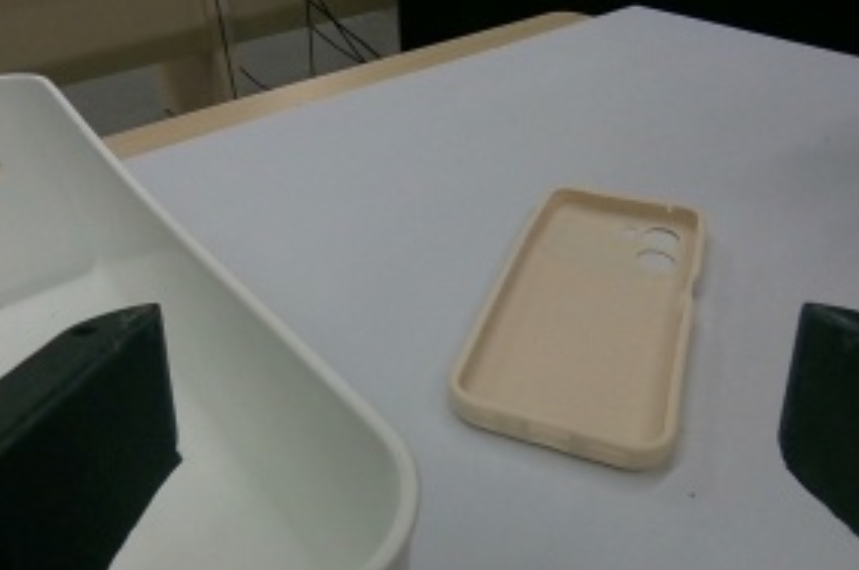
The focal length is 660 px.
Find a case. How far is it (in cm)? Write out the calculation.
Location: (587, 319)
Opposite edges: (484, 308), (687, 344)
Size in pixels = sqrt((687 - 484)**2 + (344 - 308)**2) = 206 px
Physical size ~ 8.5 cm
Distance = focal length * physical size / size in pixels = 660 * 8.5 / 206 = 27.2 cm
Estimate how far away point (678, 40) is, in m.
0.606
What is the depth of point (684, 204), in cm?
36.8
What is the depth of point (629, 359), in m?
0.270
